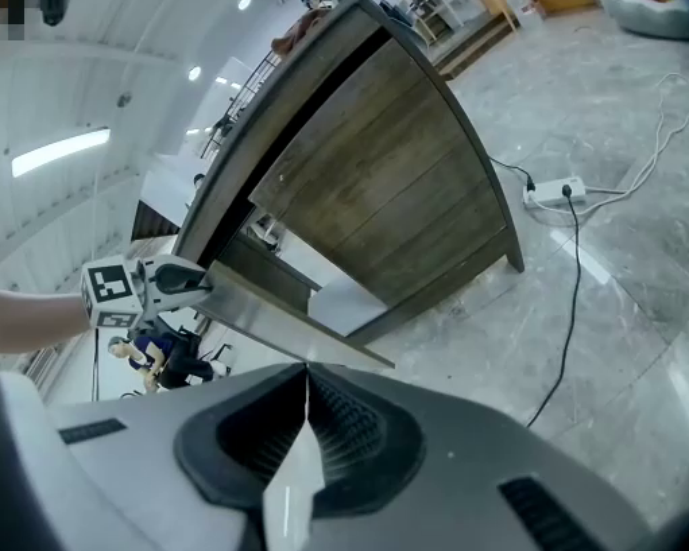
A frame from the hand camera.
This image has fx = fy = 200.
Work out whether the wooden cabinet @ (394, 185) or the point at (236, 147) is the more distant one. the wooden cabinet @ (394, 185)
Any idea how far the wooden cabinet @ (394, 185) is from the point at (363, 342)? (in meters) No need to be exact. around 0.51m
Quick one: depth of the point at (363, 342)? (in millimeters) around 682mm
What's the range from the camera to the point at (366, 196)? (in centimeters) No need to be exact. around 37cm
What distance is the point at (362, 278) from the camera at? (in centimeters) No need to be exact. around 49cm
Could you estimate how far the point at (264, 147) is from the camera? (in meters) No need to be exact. around 0.29m
